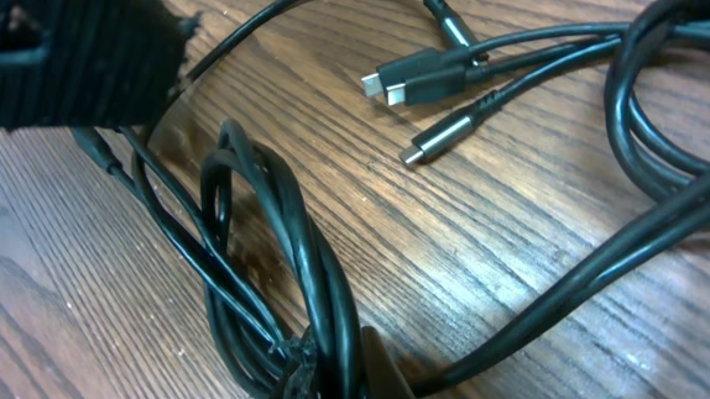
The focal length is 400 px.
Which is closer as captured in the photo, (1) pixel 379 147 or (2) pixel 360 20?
(1) pixel 379 147

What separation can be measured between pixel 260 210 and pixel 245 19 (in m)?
0.115

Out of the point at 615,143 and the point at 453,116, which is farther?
the point at 453,116

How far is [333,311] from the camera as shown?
0.272 feet

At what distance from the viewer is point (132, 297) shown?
0.171 meters

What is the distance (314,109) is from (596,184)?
11.3 cm

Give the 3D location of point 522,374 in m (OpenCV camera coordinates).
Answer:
(0.050, 0.052, 0.118)

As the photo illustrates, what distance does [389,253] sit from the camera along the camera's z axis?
14.4 cm

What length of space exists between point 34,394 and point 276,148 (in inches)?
5.77

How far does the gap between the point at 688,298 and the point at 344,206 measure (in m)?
0.110

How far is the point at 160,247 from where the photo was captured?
0.176 meters

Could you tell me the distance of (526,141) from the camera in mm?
144

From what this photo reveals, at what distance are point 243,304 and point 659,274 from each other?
130 mm

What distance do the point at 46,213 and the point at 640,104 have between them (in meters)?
0.272

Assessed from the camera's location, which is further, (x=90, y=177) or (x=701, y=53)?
(x=90, y=177)

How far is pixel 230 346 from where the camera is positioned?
0.453 ft

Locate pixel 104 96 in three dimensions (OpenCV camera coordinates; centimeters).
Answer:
(-3.3, -1.3, 5.2)

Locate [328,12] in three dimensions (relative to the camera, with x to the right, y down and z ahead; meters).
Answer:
(-0.013, -0.092, 0.198)

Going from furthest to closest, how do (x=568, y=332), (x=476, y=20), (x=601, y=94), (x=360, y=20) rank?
(x=360, y=20) → (x=476, y=20) → (x=601, y=94) → (x=568, y=332)

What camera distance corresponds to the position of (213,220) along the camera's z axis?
152mm

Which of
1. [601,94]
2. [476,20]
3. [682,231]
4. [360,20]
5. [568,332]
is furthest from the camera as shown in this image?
[360,20]

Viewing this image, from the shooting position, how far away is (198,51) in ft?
0.714

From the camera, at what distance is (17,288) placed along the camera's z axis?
194 millimetres
